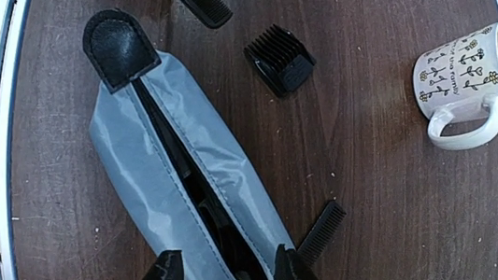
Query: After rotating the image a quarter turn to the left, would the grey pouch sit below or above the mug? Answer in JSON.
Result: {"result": "below"}
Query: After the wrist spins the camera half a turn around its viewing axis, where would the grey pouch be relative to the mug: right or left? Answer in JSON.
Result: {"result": "right"}
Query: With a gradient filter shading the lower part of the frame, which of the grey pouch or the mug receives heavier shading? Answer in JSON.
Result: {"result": "the grey pouch"}
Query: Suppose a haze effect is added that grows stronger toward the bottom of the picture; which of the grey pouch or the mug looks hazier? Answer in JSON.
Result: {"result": "the grey pouch"}
